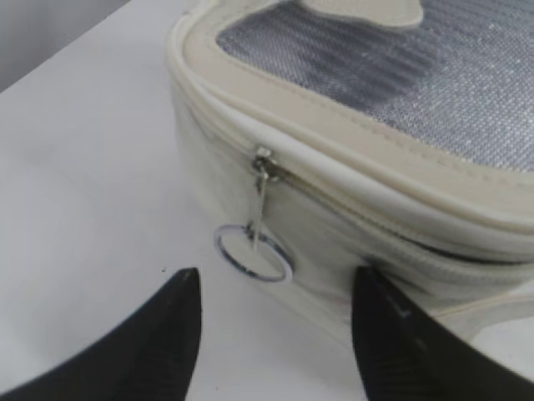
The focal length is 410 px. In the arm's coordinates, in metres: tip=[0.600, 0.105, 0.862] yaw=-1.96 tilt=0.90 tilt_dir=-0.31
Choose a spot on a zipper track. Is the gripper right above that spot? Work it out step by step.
Zipper track: pixel (350, 196)
Going straight down, the gripper lands at: (295, 363)
Error right in the picture: about 0.021 m
Error up in the picture: about 0.018 m
Picture right, in the arm's axes = (cos(yaw), sin(yaw)) = (cos(-1.96), sin(-1.96)) = (-0.379, -0.925)
Picture up, in the arm's axes = (-sin(yaw), cos(yaw)) = (0.925, -0.379)
Move = error right * picture right + error up * picture up = 0.021 * (-0.379, -0.925) + 0.018 * (0.925, -0.379) = (0.009, -0.026) m
New position = tip + move = (0.600, 0.105) + (0.009, -0.026) = (0.609, 0.079) m
Distance to move = sqrt(0.009^2 + (-0.026)^2) = 0.028 m
Lined up (within 0.02 m)? 0.028 >= 0.02, so no
